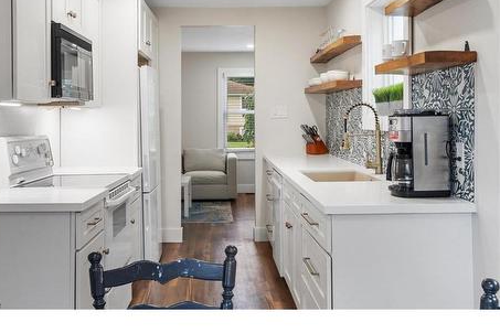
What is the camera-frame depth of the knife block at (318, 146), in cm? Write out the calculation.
Edges: (305, 147), (327, 147)
Physical span across the view ≈ 21.9 cm
Apparent span = 327 − 305 = 22 px
Focal length ≈ 480 px
Distance = focal length × physical span ÷ apparent span = 480 × 21.9 ÷ 22 = 477.8 cm
